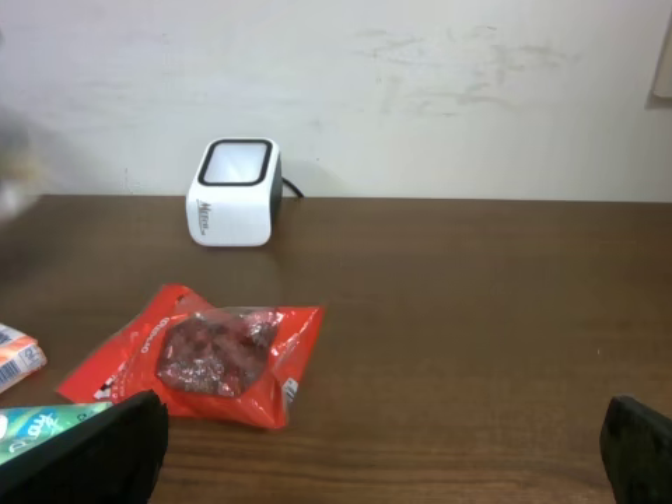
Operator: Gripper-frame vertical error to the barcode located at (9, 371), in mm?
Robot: down by 138 millimeters
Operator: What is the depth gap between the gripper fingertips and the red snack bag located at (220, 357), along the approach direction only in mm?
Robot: ~164 millimeters
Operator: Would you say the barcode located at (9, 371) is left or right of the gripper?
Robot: left
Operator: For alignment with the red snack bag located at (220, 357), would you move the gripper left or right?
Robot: left
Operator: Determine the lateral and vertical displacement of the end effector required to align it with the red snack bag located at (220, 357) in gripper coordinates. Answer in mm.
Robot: left by 105 millimeters, then down by 113 millimeters
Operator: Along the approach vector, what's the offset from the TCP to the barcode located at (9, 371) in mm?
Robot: ~179 millimeters
